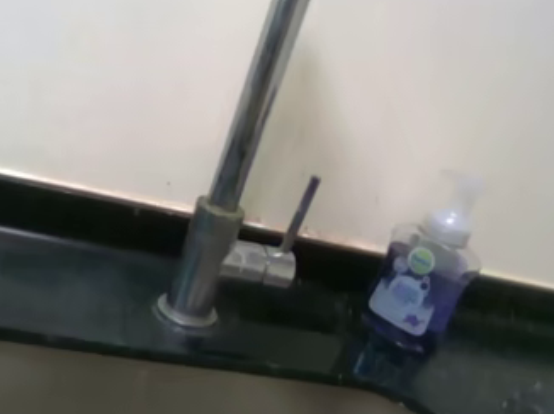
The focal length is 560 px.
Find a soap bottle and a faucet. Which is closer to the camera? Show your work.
Soap bottle: at (432, 263), depth ≈ 47.6 cm
Faucet: at (216, 257), depth ≈ 39.3 cm
Compare the depths: 39.3 < 47.6
Closer to the camera: faucet
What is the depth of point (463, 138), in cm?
51.2
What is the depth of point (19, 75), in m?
0.425
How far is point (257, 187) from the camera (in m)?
0.498
